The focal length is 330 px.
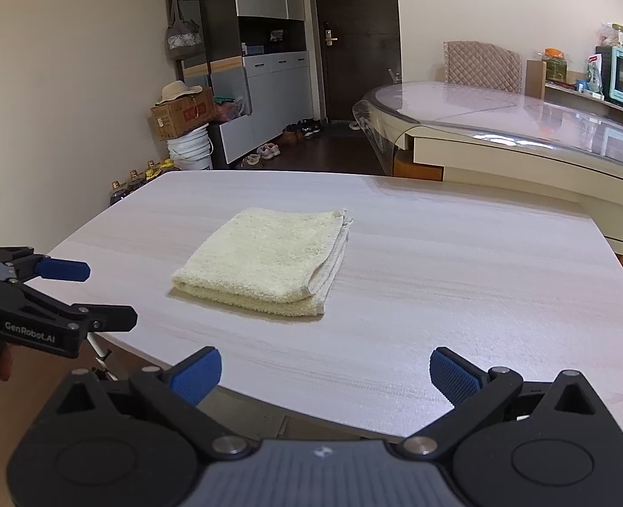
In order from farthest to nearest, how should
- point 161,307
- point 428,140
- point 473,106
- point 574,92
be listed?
point 574,92
point 473,106
point 428,140
point 161,307

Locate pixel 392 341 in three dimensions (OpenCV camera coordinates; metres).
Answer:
(0.059, 0.064, 0.225)

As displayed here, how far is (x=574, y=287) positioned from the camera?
0.779ft

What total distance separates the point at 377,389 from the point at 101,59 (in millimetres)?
2248

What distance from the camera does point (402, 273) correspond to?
287 mm

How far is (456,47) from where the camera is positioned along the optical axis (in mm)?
1324

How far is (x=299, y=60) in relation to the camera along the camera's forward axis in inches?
114.37

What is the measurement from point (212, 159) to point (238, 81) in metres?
0.68

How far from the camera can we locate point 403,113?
17.92 inches

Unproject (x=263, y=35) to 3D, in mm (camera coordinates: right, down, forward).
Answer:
(-507, -2213, 2721)

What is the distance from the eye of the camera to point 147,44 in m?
1.70

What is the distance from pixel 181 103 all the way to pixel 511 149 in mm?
2035

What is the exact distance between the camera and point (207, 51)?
2200 millimetres

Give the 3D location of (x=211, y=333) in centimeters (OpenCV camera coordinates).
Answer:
(-8.2, 6.4, 25.0)

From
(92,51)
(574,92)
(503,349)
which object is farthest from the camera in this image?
(92,51)

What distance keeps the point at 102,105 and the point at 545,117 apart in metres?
2.16

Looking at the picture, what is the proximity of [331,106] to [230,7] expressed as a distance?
171.9cm

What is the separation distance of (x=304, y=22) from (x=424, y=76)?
202.7cm

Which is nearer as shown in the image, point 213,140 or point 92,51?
point 92,51

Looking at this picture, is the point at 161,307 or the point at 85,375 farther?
the point at 161,307

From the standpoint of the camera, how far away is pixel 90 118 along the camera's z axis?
4.908 ft

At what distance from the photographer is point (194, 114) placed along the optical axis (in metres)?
1.95

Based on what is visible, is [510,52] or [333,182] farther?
[510,52]
